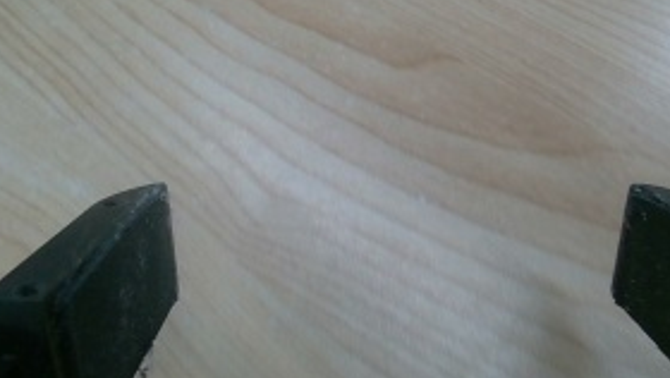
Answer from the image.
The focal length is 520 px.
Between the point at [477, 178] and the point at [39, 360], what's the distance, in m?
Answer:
About 0.103m
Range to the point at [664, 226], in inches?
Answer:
About 3.1in
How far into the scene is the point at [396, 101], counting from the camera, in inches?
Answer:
About 5.8in
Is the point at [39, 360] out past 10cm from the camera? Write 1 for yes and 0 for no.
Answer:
0
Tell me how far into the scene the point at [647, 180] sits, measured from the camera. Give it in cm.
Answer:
About 12.8cm
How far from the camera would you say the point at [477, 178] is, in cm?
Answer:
About 13.3cm
